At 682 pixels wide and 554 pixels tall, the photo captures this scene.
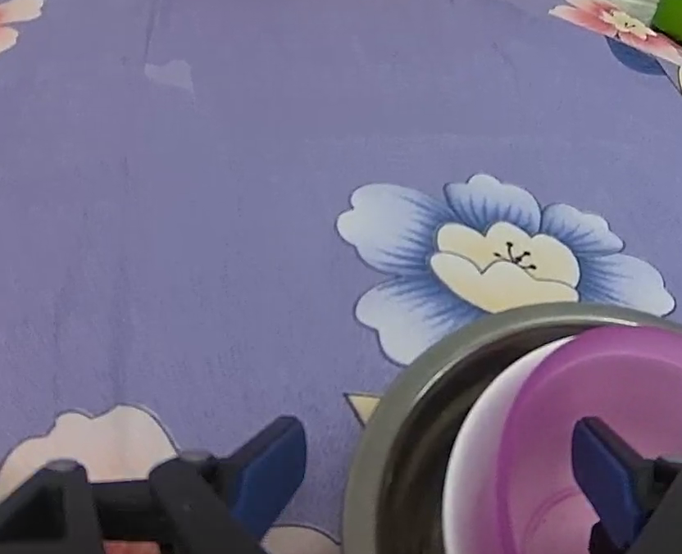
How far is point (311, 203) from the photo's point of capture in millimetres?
261

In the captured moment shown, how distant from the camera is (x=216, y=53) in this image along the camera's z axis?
1.181 ft

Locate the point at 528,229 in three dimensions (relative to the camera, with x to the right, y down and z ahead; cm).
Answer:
(8.3, -2.1, 26.3)

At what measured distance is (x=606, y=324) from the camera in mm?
159

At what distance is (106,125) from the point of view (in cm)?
29.2

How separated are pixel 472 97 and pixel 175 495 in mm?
313

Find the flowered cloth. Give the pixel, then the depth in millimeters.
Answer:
(194, 195), 258 millimeters

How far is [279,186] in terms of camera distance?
10.56 inches

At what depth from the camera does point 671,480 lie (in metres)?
0.09

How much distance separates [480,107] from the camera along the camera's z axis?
1.117 feet

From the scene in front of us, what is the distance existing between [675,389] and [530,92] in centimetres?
27.1

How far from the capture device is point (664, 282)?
0.24 metres

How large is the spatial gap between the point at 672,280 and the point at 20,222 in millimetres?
289

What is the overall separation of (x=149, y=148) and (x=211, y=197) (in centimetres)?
5.1

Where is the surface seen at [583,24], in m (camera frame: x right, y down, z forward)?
(0.212, -0.232, 0.489)

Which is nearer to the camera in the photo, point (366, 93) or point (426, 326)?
point (426, 326)

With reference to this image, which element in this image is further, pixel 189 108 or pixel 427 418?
pixel 189 108

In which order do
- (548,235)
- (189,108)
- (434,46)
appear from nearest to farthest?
(548,235)
(189,108)
(434,46)
